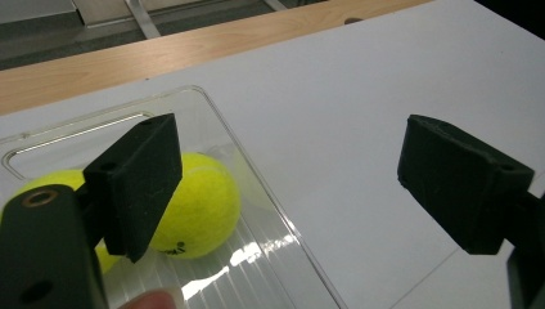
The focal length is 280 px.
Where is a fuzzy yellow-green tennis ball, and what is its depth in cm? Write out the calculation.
Location: (197, 224)
Opposite edges: (184, 258), (219, 162)
Span in pixels = √((219 − 184)² + (258 − 162)²) = 102 px
Real span ≈ 5.9 cm
Depth = focal length × real span ÷ span in pixels = 280 × 5.9 ÷ 102 = 16.2 cm
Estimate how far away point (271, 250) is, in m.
0.206
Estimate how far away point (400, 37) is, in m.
0.412
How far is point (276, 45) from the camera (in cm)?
36.4
